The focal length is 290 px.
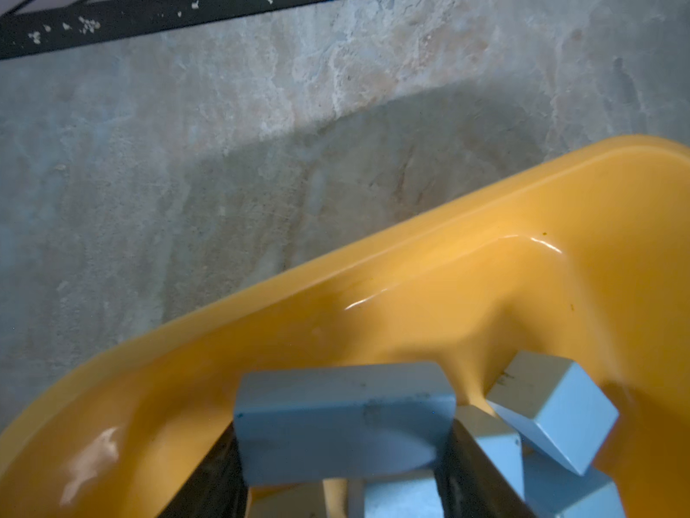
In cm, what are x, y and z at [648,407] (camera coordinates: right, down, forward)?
(15.3, 7.0, 14.7)

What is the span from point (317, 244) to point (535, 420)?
11.4 centimetres

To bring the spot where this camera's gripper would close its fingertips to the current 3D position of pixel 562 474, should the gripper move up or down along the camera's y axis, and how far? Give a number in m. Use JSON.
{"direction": "down", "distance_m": 0.034}

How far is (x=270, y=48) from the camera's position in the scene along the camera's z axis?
156mm

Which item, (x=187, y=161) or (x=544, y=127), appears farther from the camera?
(x=544, y=127)

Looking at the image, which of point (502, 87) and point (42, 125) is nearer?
point (42, 125)

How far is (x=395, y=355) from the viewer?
0.14 metres

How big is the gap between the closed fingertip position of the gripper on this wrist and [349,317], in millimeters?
50

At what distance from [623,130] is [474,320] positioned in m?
0.16

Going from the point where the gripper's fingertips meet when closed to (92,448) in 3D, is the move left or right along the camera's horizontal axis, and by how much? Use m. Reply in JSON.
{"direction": "left", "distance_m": 0.073}

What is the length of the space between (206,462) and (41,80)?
17.8 cm

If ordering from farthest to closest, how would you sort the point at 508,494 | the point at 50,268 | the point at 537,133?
the point at 537,133 > the point at 50,268 > the point at 508,494

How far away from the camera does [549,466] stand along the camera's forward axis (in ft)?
0.42

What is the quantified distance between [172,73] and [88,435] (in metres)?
0.15

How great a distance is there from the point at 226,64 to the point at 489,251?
0.538ft

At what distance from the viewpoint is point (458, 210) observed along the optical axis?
0.09 meters

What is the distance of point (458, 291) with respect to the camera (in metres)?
0.15

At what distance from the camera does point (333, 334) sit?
13.4 cm

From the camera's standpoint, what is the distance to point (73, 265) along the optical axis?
0.409 feet

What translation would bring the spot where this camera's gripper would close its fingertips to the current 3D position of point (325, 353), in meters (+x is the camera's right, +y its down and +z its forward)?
(-0.008, -0.011, 0.039)

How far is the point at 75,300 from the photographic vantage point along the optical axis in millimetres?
123

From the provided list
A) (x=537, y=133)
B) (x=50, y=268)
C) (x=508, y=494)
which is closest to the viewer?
(x=508, y=494)

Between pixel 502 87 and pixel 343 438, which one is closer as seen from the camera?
pixel 343 438

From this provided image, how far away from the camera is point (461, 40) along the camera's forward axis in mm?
175

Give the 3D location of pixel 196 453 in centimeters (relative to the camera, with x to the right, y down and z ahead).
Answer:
(-6.2, 7.6, 11.9)

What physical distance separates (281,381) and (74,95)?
161 mm

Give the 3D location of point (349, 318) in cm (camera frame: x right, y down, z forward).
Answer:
(0.2, 2.7, 13.7)
